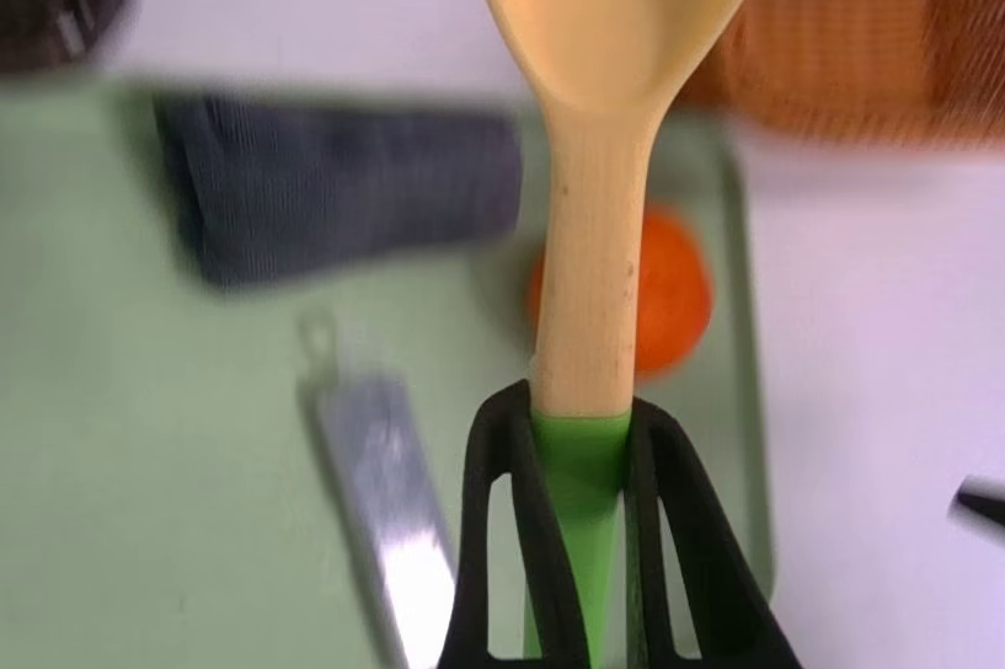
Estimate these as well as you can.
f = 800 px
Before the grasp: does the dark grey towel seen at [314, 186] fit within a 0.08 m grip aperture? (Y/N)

Y

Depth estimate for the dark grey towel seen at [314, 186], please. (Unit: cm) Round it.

25 cm

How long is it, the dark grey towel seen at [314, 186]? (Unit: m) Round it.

0.12 m

